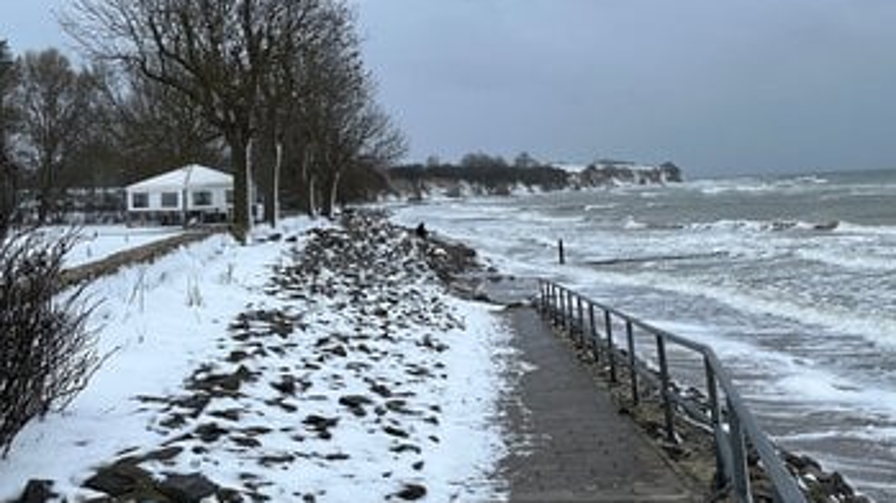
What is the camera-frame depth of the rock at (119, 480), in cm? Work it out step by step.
Edge pixels: (87, 488), (149, 471)
Real size across the view ≈ 32.5 cm
Apparent size = √((149 - 87)² + (488 - 471)²) = 64 px
Focal length ≈ 1050 px
Depth = focal length · real size / apparent size = 1050 · 32.5 / 64 = 533.2 cm
